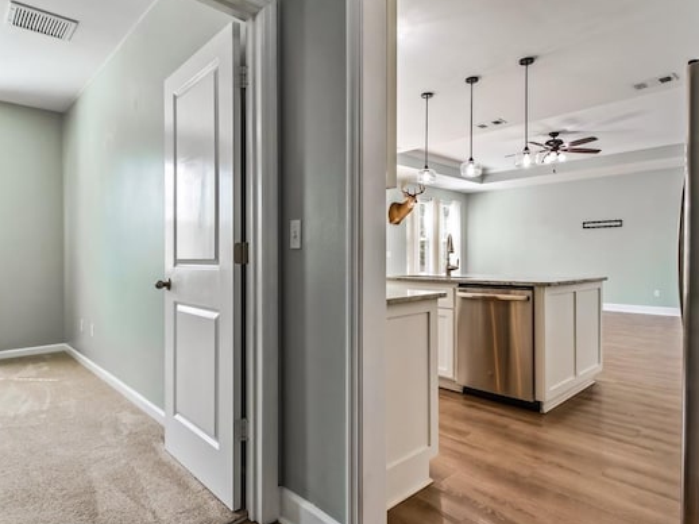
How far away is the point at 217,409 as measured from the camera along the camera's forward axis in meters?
1.94

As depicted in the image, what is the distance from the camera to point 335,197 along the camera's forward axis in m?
1.55

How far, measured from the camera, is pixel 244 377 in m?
1.85

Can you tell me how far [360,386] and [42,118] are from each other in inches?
211

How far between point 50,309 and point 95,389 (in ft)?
6.34

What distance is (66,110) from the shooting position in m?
4.90

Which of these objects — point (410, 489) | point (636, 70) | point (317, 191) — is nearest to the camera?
point (317, 191)

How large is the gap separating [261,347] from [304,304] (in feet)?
0.84

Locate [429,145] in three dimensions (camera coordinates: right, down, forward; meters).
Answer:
(1.33, -1.92, 6.87)

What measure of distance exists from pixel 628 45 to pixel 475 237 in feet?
23.9

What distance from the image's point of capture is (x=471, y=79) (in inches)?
164

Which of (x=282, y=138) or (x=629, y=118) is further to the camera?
(x=629, y=118)

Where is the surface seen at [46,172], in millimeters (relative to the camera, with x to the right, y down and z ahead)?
(-3428, -1026, 4912)

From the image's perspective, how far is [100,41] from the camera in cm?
340

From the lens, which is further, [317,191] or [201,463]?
[201,463]

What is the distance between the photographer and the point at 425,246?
9336 millimetres

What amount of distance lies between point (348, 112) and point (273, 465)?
1.42 m

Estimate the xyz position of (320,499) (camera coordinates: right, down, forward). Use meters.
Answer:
(-0.11, 0.89, 1.63)

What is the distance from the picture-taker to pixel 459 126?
5.78 metres

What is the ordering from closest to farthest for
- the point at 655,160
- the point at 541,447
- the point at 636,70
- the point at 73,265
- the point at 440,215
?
the point at 541,447, the point at 636,70, the point at 73,265, the point at 655,160, the point at 440,215

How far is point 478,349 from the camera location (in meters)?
3.28

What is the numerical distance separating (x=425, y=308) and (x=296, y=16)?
4.62 feet
